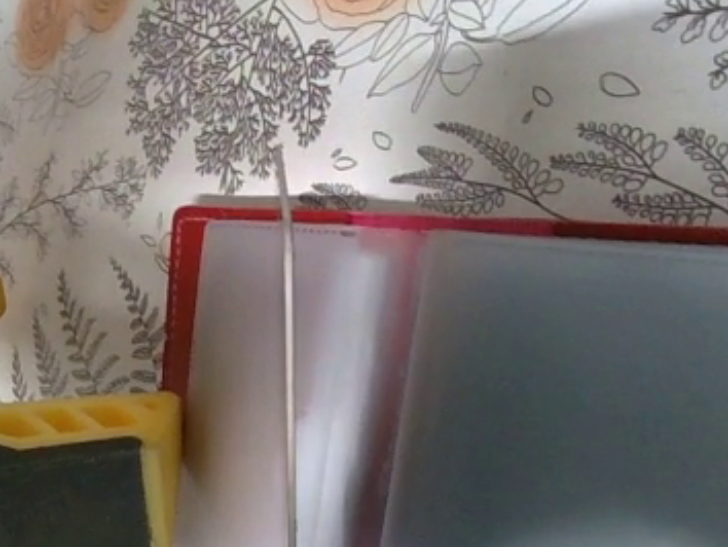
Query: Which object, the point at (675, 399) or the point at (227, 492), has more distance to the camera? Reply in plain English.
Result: The point at (227, 492) is more distant.
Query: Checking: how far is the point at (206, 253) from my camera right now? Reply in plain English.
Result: The camera is 0.185 m from the point at (206, 253).
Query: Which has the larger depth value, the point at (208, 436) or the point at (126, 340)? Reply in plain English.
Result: The farther one is the point at (126, 340).
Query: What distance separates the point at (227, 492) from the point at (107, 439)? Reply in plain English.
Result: About 0.035 m apart.
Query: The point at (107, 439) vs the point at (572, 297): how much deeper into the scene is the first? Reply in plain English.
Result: It's 0.030 m farther away.
